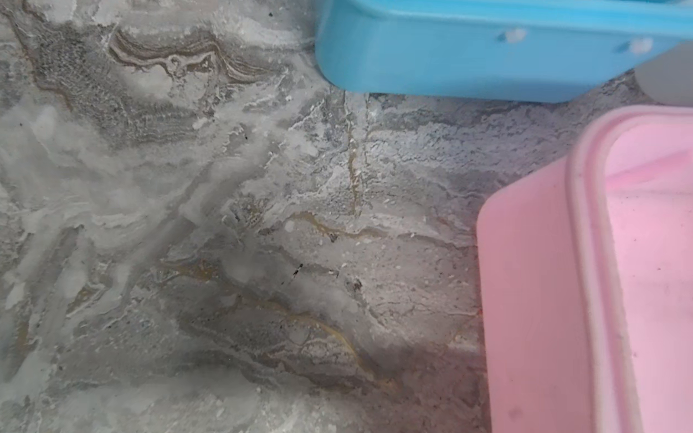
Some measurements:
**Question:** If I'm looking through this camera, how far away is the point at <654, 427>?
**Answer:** ~195 millimetres

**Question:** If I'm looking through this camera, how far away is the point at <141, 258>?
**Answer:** ~155 millimetres

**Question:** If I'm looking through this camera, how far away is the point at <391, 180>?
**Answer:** ~187 millimetres

